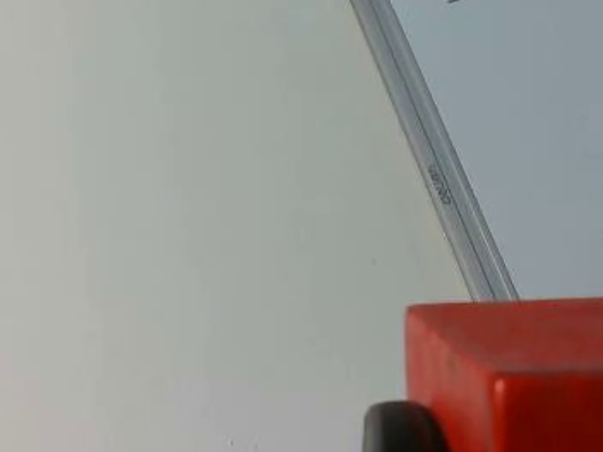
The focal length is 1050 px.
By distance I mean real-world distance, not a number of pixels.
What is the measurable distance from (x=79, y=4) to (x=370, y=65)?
0.156 metres

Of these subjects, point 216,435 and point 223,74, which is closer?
point 216,435

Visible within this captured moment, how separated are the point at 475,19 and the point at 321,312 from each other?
18.5cm

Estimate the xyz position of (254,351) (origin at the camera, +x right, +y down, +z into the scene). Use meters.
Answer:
(-0.020, 0.054, 0.452)

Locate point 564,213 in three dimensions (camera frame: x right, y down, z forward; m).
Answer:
(0.121, -0.006, 0.489)

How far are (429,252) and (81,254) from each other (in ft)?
0.516

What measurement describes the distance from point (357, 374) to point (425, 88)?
0.155 metres

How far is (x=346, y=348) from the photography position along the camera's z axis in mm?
455

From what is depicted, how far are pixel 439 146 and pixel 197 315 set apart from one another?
0.470 ft

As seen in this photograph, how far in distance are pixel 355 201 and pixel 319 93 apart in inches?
2.54

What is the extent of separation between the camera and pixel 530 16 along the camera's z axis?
0.546 m

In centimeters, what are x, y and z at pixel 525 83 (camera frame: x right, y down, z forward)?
(11.1, -7.1, 52.5)

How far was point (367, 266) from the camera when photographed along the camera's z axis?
1.558ft

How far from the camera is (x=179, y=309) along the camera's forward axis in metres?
0.460

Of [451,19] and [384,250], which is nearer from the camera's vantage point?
[384,250]

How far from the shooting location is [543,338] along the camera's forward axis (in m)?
0.107

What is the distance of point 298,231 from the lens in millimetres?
482

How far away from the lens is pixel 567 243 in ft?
1.577

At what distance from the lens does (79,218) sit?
0.481 metres

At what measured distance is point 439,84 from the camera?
52.2 centimetres

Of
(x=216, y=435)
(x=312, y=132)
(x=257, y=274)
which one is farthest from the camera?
(x=312, y=132)

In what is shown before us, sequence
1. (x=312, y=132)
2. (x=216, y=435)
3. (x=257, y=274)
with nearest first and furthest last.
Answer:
1. (x=216, y=435)
2. (x=257, y=274)
3. (x=312, y=132)

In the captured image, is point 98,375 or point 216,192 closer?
point 98,375
